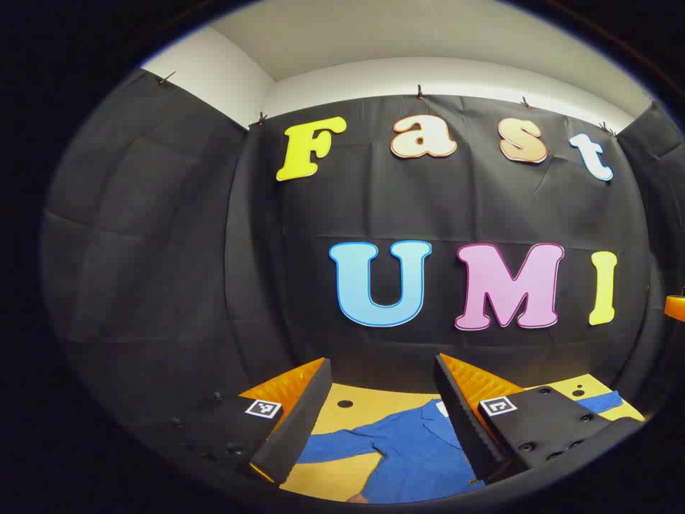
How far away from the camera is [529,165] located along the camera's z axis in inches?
20.09

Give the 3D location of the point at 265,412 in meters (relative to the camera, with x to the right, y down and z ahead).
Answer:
(-0.034, 0.068, 0.066)

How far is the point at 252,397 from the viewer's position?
0.08 m

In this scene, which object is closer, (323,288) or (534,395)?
(534,395)

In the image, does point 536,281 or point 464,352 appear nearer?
point 536,281

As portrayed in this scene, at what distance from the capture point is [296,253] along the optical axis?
2.770 feet

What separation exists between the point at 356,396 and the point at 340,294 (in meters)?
0.46

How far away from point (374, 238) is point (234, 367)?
828mm

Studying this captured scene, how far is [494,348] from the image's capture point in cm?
56.5

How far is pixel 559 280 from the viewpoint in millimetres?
459

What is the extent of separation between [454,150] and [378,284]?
58.5 centimetres

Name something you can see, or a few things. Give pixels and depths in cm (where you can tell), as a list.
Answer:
- blue long-sleeved cloth garment (408, 456)
- light wooden desk (362, 403): 65.7 cm

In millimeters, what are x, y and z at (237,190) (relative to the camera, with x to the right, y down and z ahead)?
(-471, -328, 890)

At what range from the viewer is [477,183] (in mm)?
601

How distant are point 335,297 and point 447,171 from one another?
61.9 cm

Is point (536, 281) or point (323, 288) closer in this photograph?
point (536, 281)

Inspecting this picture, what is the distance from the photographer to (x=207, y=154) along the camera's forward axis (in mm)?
790

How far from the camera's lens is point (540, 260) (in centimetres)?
49.0
